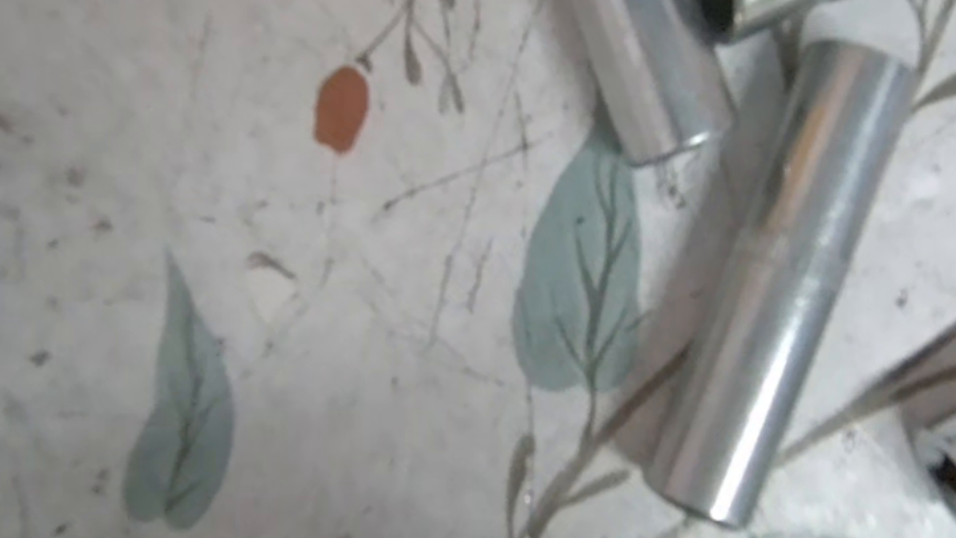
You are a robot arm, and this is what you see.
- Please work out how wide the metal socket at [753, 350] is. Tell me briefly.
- Best guess: 0.012 metres.
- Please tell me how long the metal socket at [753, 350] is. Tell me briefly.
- I'd put the metal socket at [753, 350] at 0.050 metres.
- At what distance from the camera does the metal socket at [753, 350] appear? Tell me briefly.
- Approximately 0.096 metres.
